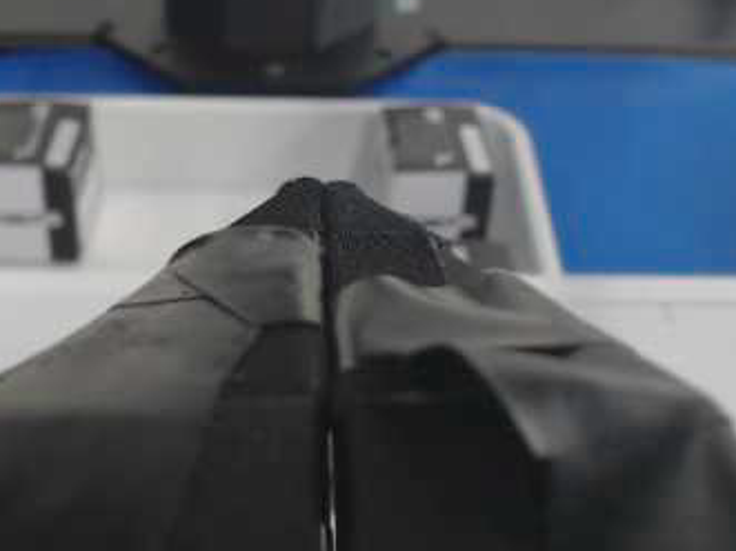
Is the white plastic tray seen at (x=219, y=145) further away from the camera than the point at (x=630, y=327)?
Yes.
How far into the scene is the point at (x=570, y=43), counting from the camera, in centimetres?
63.5 centimetres.
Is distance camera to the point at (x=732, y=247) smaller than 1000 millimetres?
Yes.
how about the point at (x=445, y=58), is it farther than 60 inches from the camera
No.
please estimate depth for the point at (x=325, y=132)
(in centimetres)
56.7 centimetres.
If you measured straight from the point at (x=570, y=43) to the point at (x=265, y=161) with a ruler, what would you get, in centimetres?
15.8 centimetres.
